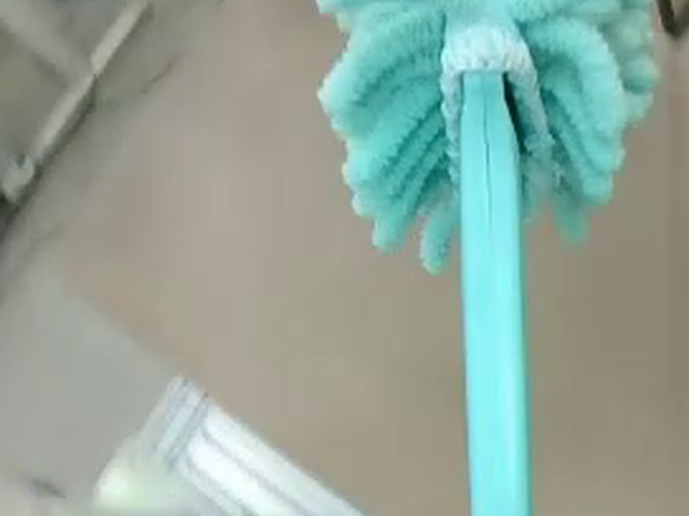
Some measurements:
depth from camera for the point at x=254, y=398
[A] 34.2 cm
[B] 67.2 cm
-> [B]
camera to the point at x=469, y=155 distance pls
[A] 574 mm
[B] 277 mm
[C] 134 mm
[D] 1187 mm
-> [C]
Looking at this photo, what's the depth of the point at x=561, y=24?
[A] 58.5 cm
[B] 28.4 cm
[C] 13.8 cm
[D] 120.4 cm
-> [C]
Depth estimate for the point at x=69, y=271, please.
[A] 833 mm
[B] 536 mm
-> [A]
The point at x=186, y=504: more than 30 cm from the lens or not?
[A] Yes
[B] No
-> [A]
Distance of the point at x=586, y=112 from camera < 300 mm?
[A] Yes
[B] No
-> [A]
